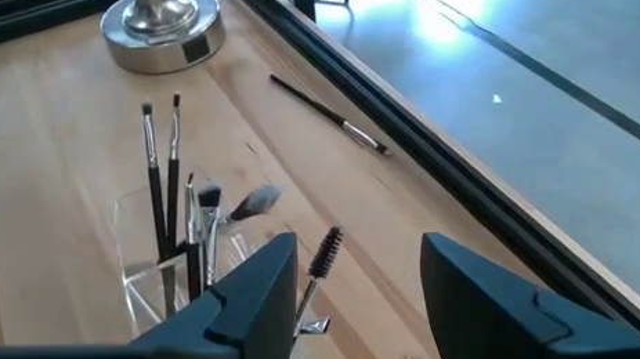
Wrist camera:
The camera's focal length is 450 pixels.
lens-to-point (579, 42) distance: 193.5 centimeters
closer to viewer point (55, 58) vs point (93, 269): point (93, 269)
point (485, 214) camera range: 32.5 centimeters
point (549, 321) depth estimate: 6.5 centimeters
